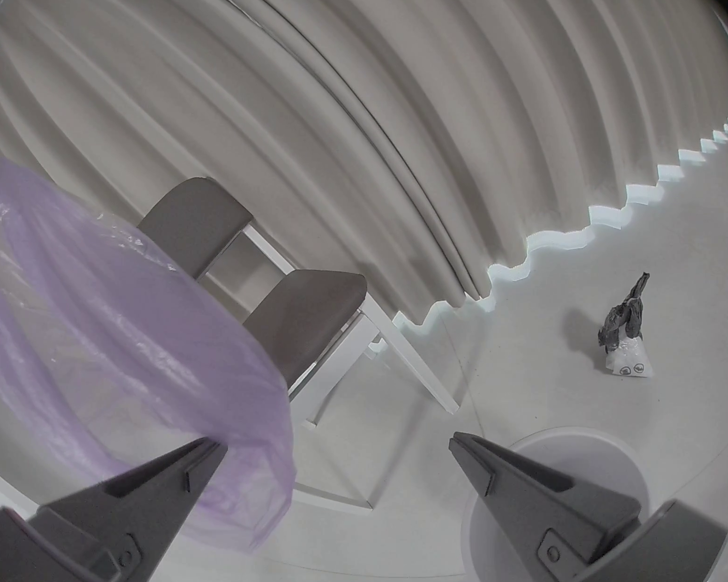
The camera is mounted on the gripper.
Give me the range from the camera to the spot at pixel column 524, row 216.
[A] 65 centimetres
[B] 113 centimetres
[A]
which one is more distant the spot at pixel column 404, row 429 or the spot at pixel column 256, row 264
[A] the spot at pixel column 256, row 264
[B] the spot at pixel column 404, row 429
[A]
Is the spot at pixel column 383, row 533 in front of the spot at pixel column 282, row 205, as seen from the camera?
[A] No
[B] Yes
[B]
